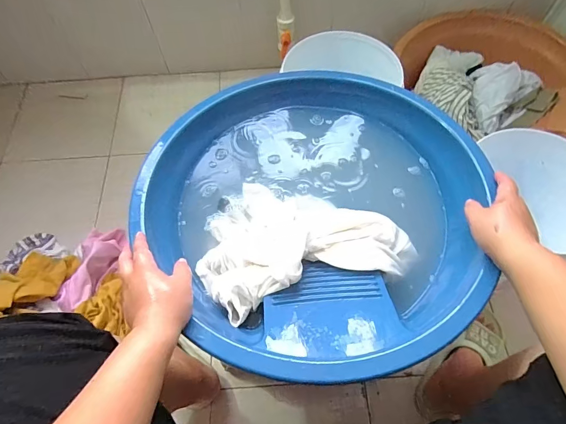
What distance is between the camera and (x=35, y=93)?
42.82 inches

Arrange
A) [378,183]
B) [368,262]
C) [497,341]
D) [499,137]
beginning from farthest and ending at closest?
[499,137], [497,341], [378,183], [368,262]

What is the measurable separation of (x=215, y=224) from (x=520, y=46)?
3.345 ft

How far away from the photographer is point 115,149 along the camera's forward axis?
101.9cm

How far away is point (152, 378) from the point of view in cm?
33.1

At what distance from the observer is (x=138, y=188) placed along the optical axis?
1.676 feet

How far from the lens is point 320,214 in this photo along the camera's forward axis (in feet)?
1.818

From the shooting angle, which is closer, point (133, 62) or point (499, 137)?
point (499, 137)

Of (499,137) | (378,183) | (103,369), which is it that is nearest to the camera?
(103,369)

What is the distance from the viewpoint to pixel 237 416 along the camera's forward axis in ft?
2.330

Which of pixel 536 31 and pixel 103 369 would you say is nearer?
pixel 103 369

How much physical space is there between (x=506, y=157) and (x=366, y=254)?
492mm

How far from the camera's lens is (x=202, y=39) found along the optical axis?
1051 millimetres

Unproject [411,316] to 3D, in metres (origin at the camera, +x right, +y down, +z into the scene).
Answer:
(0.157, 0.128, 0.442)

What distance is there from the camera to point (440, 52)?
1.019 metres

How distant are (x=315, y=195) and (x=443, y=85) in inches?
20.90

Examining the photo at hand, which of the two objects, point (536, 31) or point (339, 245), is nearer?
point (339, 245)

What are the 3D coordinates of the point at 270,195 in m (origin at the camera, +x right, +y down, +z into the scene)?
(-0.019, -0.026, 0.574)

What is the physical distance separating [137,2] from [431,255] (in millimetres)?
991

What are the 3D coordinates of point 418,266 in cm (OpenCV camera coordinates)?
(19.4, 7.9, 51.8)

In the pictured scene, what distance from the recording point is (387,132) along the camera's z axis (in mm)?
617

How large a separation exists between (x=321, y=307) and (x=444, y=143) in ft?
1.067

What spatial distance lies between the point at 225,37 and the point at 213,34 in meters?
0.036
